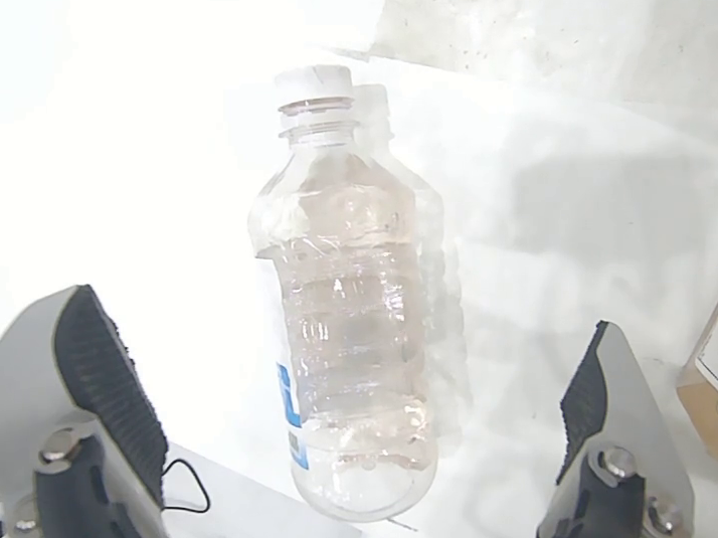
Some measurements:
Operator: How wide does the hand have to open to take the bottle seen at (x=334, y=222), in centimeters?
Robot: Roughly 6.1 centimeters.
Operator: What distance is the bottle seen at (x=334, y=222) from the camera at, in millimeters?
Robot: Close to 170 millimeters.
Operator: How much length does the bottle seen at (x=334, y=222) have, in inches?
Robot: I'd say 7.0 inches.
